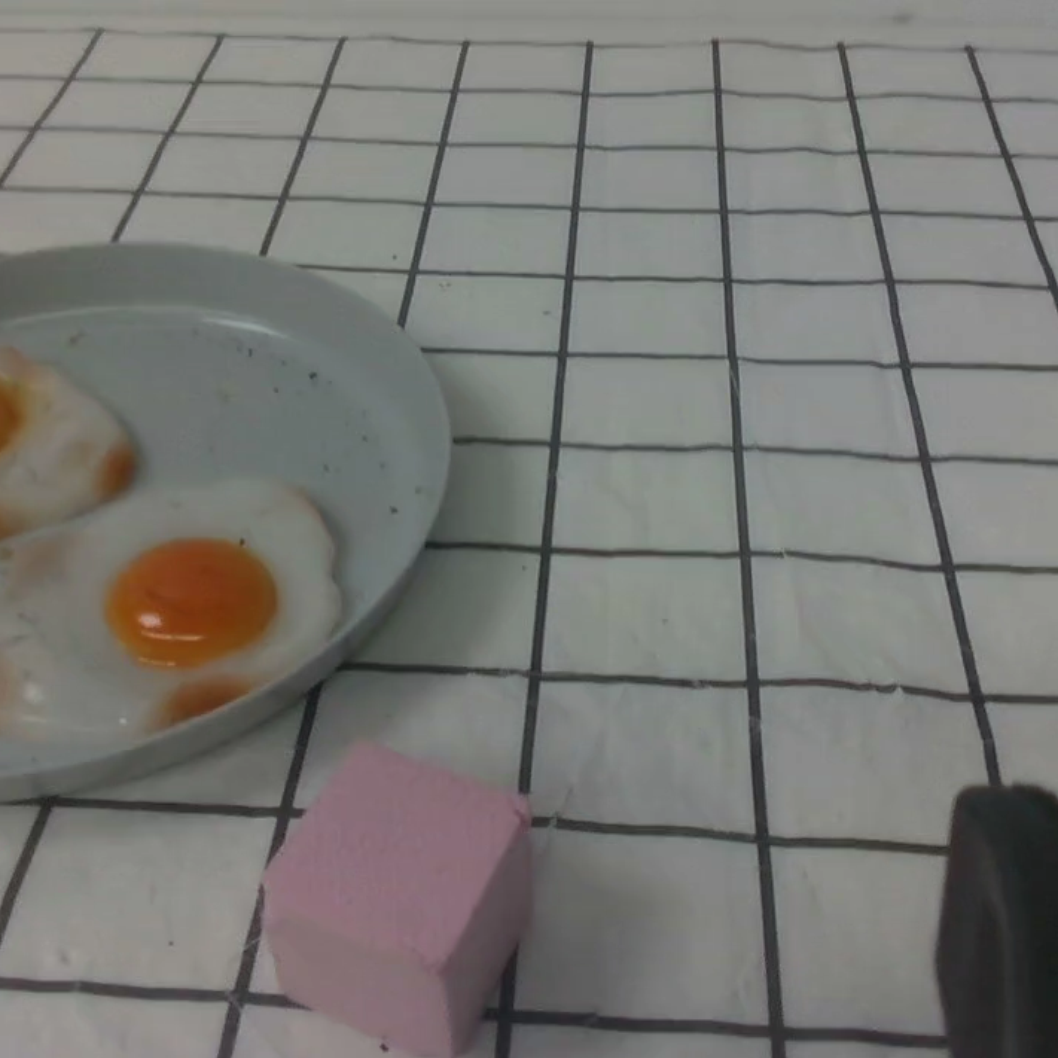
Give me the depth of the pink block.
8.7 inches
Could you tell me whether the pink block would fit into a gap 1 inch wide?
no
